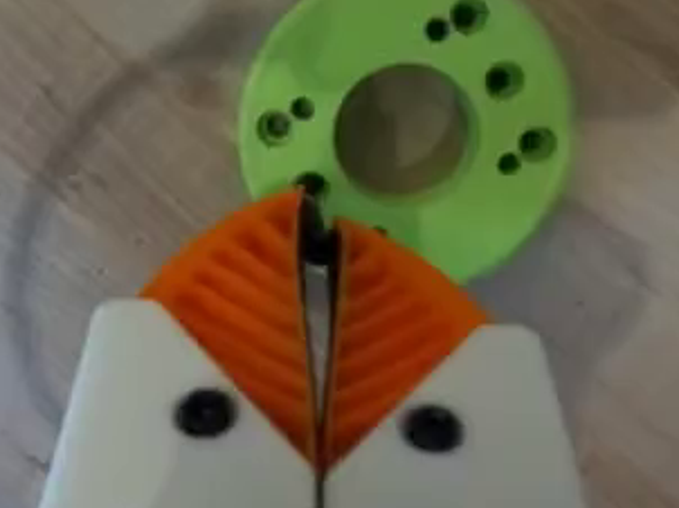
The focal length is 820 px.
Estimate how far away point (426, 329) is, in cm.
16.6
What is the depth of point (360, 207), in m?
0.221
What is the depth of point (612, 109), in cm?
23.3
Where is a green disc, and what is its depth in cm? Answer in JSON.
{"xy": [405, 14], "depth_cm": 21.0}
